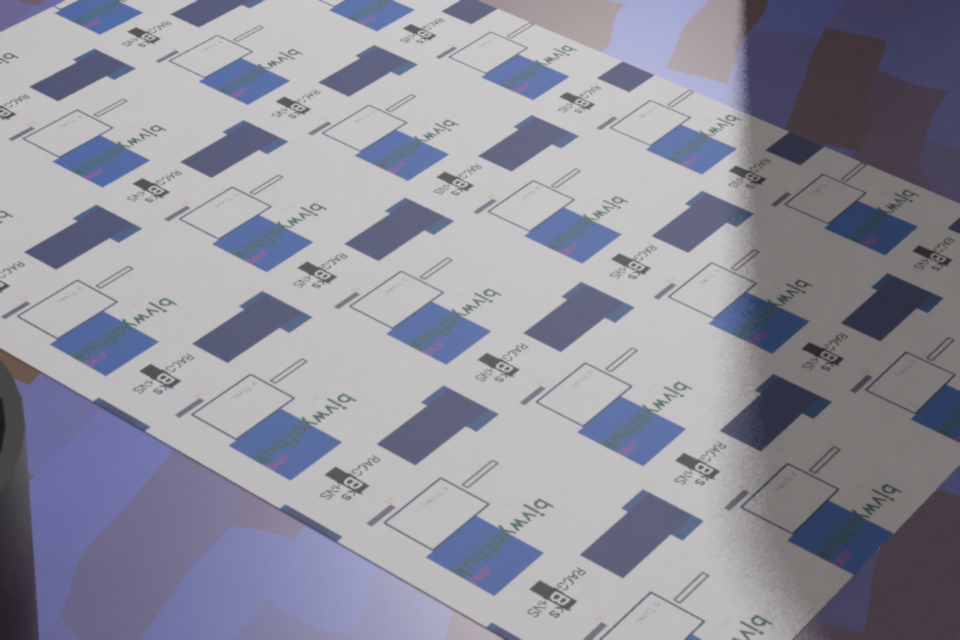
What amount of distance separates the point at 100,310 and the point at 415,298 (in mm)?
75

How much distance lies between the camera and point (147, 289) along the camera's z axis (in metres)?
0.560

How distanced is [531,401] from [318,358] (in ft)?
0.167

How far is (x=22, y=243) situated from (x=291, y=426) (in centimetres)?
9.6

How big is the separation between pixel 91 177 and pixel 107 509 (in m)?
0.129

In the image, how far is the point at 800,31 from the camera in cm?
68.5

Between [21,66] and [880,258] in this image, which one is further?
[21,66]

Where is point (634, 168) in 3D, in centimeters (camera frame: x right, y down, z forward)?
(4.1, -4.0, 61.8)

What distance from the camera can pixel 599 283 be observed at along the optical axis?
57.4 cm

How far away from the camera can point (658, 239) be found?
59.2cm

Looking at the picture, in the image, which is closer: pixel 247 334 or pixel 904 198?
pixel 247 334

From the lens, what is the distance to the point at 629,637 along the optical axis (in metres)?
0.474

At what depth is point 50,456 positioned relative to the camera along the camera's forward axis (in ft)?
1.668

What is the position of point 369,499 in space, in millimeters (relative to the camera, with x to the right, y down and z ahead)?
(-24, 39, 503)

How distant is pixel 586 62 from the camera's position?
0.662m

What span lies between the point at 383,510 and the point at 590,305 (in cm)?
9.3

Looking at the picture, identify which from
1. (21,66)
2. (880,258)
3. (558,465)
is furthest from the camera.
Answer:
(21,66)

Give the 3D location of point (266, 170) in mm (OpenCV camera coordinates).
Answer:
(-56, -39, 606)

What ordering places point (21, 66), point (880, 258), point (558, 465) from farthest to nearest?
point (21, 66)
point (880, 258)
point (558, 465)

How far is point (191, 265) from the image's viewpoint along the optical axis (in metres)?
0.569

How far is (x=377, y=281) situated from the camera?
569 millimetres

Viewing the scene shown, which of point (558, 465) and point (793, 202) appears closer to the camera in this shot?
point (558, 465)
